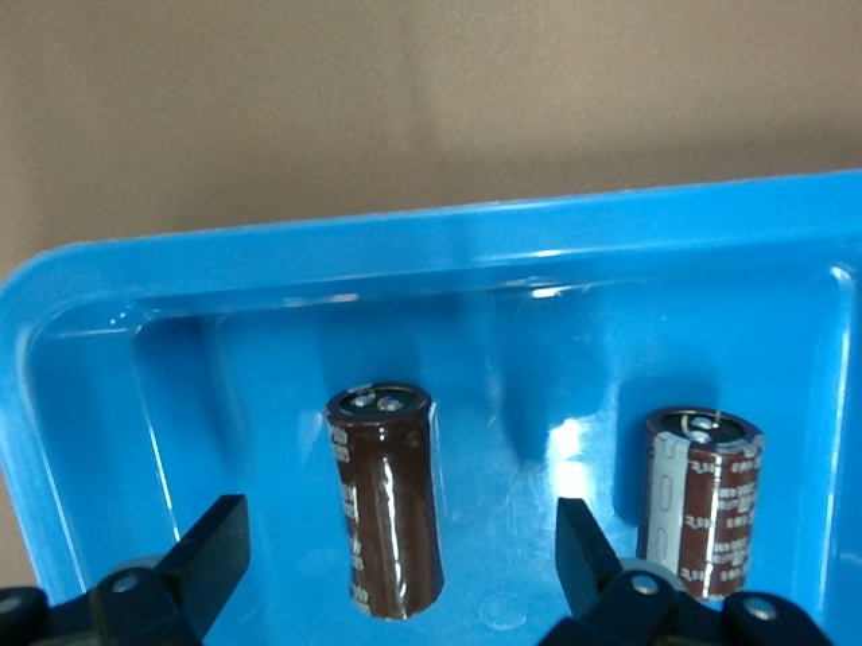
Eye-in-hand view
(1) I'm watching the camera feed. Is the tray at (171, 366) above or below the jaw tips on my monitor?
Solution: The tray at (171, 366) appears above the jaw tips in the camera image.
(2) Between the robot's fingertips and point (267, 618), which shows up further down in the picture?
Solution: Point (267, 618) is further down in the picture.
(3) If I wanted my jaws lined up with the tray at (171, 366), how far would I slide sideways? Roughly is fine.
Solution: My estimate is 3in to the left.
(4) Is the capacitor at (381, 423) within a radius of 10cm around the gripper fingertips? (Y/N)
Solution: Y
